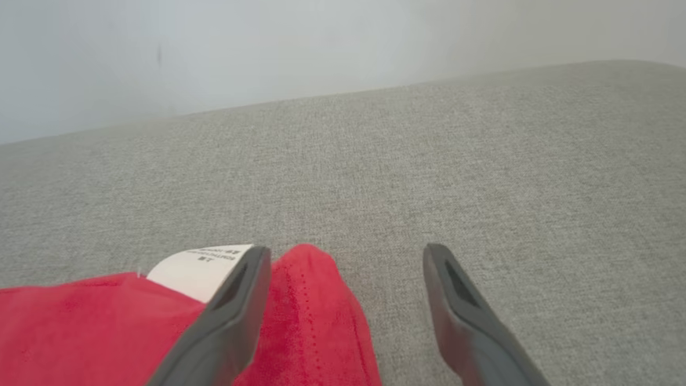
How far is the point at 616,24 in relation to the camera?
410 mm

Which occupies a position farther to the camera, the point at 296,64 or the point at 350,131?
the point at 296,64

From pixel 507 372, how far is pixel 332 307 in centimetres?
6.9

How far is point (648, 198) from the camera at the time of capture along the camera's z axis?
164 mm

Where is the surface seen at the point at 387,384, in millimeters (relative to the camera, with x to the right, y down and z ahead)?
(14, 58, 111)

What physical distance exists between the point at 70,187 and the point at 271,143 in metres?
0.115

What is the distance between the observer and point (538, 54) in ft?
1.396

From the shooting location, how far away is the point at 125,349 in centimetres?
12.1

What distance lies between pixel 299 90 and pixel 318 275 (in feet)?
1.103

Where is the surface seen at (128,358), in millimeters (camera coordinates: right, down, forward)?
(-68, 52, 119)

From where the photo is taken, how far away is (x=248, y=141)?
9.61 inches

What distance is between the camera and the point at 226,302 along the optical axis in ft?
0.290

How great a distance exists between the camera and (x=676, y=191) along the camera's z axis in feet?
0.545

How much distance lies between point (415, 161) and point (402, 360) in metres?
0.112

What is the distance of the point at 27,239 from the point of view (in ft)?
0.609

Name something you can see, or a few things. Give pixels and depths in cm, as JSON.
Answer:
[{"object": "pale wall", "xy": [249, 14], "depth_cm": 39.5}, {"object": "grey cushion", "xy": [563, 194], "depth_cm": 17.0}, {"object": "white care label", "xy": [195, 271], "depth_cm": 14.5}]

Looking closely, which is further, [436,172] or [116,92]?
[116,92]

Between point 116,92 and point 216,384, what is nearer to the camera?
point 216,384
